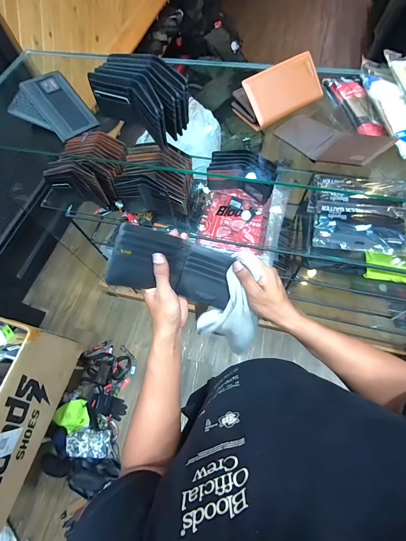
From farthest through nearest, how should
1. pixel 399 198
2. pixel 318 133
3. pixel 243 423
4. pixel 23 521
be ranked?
pixel 23 521, pixel 399 198, pixel 318 133, pixel 243 423

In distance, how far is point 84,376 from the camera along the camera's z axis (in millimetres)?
1435

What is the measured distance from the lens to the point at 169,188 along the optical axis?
755mm

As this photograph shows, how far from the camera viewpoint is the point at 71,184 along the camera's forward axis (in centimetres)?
78.4

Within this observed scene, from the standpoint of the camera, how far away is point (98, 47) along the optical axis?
5.564ft

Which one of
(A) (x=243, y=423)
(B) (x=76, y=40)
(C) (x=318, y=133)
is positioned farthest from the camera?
(B) (x=76, y=40)

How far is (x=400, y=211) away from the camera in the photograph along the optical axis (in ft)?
2.421

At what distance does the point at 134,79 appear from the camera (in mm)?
508

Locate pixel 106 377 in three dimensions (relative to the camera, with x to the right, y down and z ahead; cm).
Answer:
(-54.3, 60.0, 140.9)

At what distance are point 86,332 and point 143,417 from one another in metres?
1.311

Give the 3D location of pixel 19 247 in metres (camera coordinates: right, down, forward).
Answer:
(-1.097, -0.136, 1.496)

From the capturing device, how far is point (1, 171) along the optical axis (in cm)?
130.3

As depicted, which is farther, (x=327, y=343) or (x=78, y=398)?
(x=78, y=398)

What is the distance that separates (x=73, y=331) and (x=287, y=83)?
5.234ft

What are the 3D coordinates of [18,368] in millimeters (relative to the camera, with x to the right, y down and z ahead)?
(-568, 304, 773)

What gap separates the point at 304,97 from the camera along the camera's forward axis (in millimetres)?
565

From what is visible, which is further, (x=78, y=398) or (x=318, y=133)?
(x=78, y=398)

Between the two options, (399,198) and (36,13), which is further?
(36,13)

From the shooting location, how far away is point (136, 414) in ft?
1.314

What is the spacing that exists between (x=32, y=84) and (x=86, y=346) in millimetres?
1319

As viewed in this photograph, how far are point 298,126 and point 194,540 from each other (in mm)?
647

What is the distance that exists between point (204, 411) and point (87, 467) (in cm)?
123.7

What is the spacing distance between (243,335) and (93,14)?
2.229 metres
